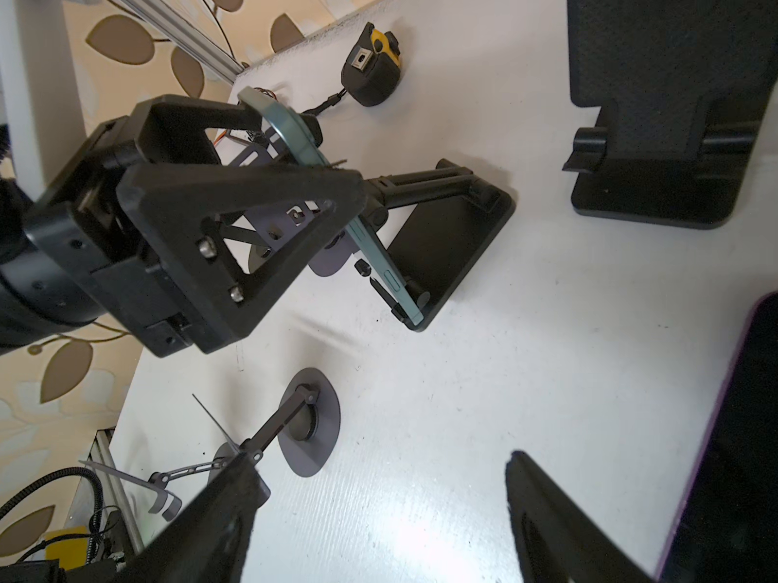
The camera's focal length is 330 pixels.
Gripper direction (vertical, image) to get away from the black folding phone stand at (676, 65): down.
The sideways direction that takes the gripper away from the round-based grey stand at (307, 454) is right.
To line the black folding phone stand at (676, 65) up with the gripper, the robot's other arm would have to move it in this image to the left.
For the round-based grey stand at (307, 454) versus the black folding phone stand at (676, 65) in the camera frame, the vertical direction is down.
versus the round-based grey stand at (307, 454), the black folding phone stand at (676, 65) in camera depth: closer
